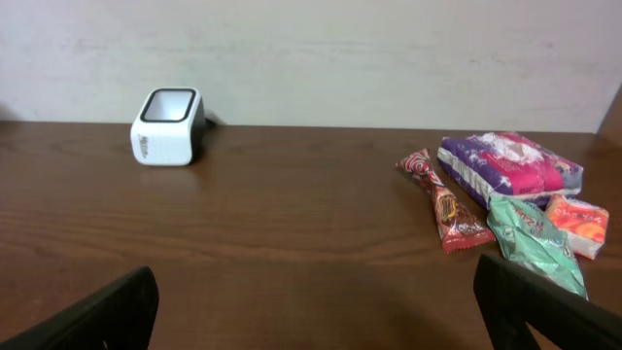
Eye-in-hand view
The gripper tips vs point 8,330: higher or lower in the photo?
Higher.

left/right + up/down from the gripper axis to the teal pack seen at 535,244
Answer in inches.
Right by 8.4 in, down by 4.4 in.

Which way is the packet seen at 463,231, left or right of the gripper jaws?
Right.

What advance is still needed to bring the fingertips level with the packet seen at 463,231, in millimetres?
208 mm.

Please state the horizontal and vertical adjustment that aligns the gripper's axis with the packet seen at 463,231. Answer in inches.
Right by 6.4 in, down by 4.9 in.

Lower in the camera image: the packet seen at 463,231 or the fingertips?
The fingertips.

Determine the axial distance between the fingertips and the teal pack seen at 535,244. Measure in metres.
0.170 m.

